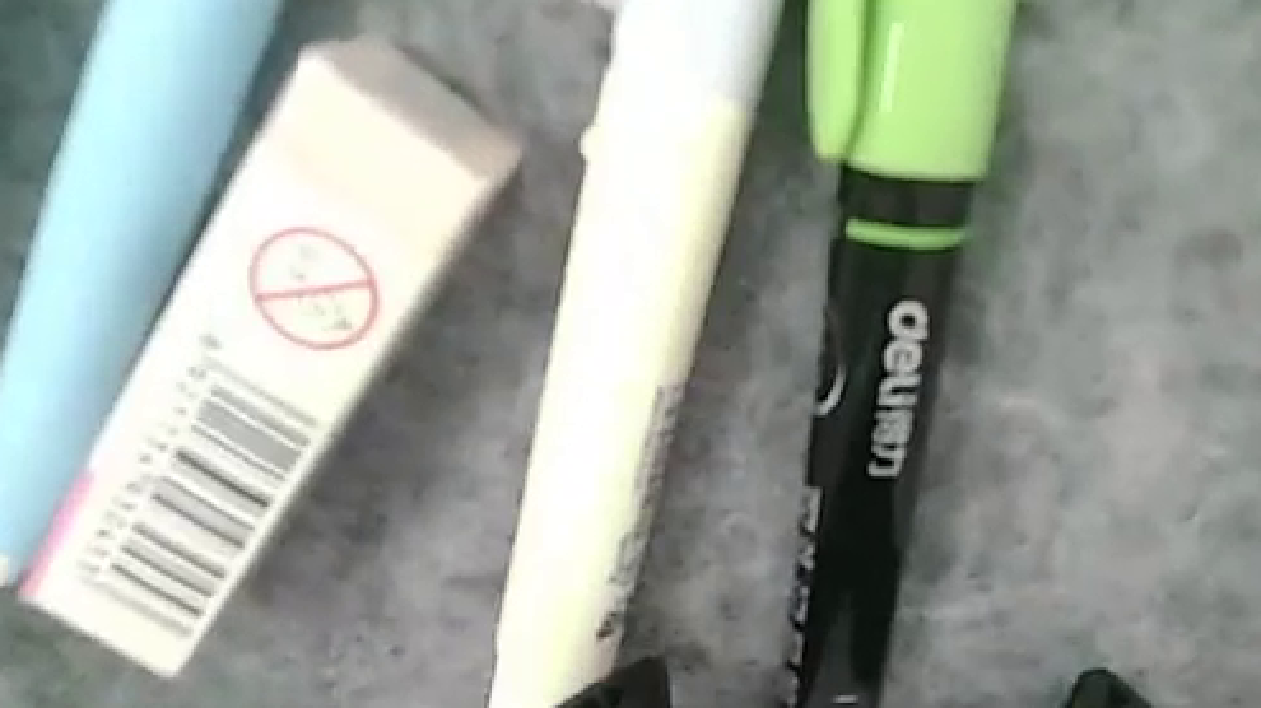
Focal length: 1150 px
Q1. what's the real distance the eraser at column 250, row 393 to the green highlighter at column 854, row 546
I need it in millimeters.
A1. 54 mm

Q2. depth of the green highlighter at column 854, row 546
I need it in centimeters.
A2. 10.6 cm

